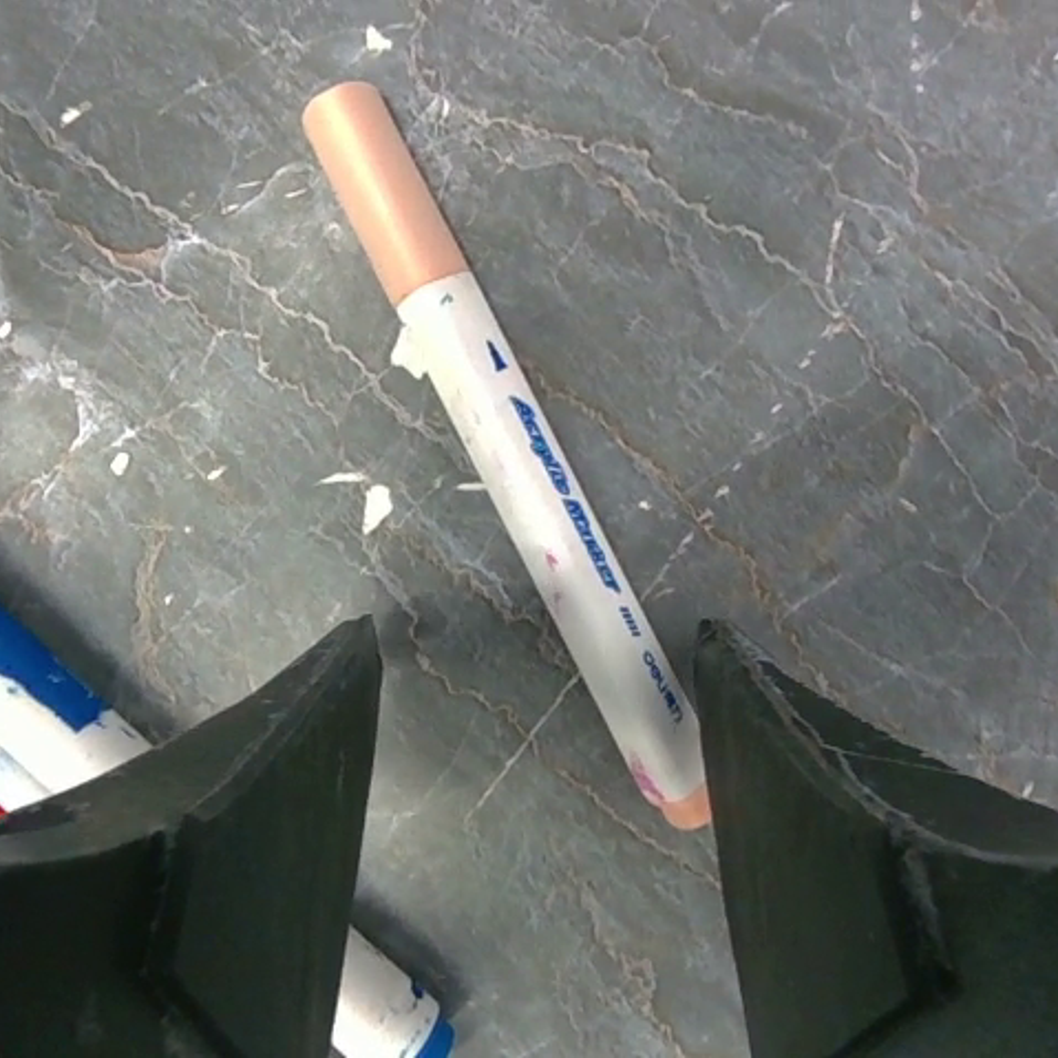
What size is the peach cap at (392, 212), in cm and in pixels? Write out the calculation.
Real span ≈ 3.1 cm
Endpoints: (329, 88), (428, 281)
Span in pixels = √((428 - 329)² + (281 - 88)²) = 217 px
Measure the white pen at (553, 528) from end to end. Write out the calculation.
Real span ≈ 12.7 cm
Endpoints: (329, 92), (704, 823)
Span in pixels = √((704 - 329)² + (823 - 92)²) = 822 px
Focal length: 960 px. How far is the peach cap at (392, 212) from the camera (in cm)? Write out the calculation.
Depth = focal length × real span / span in pixels = 960 × 3.1 / 217 = 13.7 cm
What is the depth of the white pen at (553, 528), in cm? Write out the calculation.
Depth = focal length × real span / span in pixels = 960 × 12.7 / 822 = 14.8 cm
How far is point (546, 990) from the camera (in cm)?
16.7
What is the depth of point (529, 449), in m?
0.143
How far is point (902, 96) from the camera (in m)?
0.138
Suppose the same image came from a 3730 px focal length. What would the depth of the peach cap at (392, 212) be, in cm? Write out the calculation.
Depth = focal length × real span / span in pixels = 3730 × 3.1 / 217 = 53.3 cm
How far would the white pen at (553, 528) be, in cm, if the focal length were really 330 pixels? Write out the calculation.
Depth = focal length × real span / span in pixels = 330 × 12.7 / 822 = 5.1 cm
